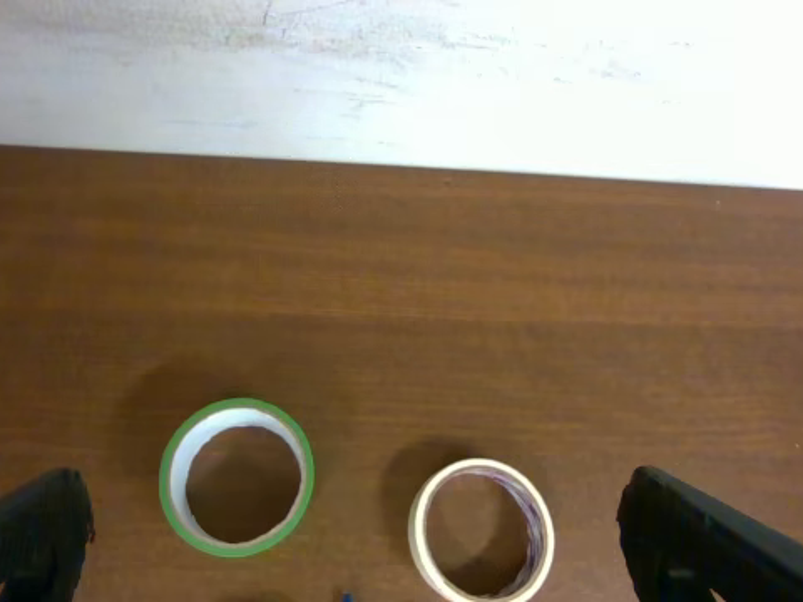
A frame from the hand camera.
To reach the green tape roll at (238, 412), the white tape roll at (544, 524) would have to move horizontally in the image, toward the left.
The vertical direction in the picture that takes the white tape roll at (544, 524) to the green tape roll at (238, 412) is up.
